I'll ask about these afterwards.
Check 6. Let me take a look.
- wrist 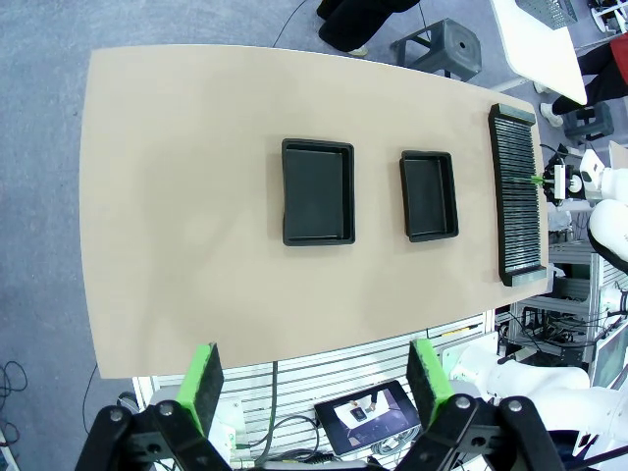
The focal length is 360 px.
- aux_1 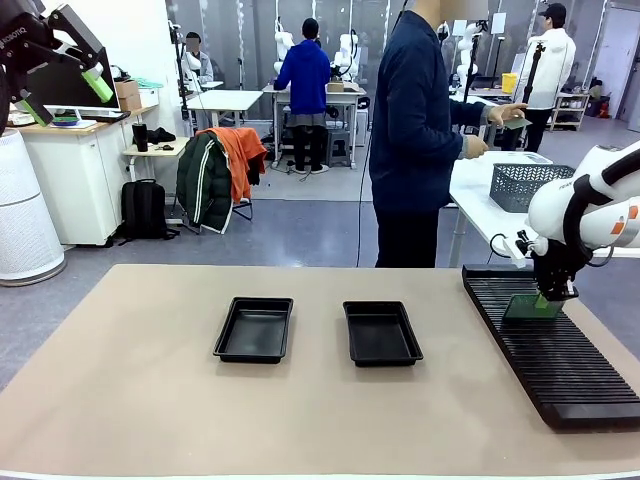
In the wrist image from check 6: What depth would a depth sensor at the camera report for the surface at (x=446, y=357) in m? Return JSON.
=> {"result_m": 0.957}
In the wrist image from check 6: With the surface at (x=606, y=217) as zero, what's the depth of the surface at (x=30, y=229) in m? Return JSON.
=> {"result_m": 0.596}
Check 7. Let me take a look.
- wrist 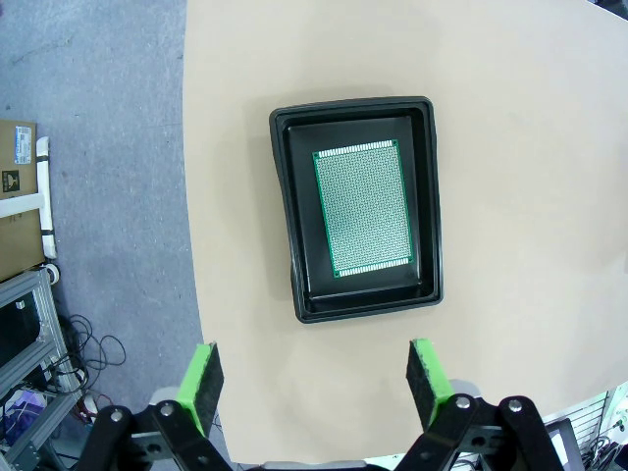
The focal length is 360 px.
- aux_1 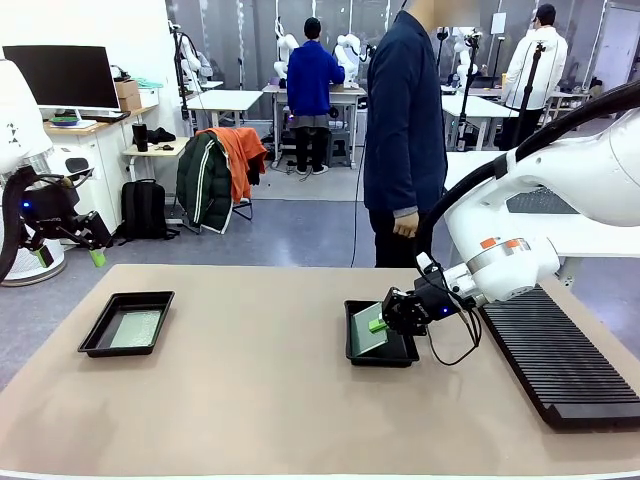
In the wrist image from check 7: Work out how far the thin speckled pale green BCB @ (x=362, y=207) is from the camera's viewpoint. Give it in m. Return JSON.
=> {"result_m": 0.325}
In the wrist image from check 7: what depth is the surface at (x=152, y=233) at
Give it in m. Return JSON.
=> {"result_m": 1.194}
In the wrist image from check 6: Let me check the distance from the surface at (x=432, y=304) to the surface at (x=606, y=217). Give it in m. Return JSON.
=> {"result_m": 0.441}
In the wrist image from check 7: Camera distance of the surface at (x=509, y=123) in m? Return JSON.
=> {"result_m": 0.316}
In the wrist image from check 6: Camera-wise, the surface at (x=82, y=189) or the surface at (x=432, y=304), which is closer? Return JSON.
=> {"result": "surface at (x=82, y=189)"}
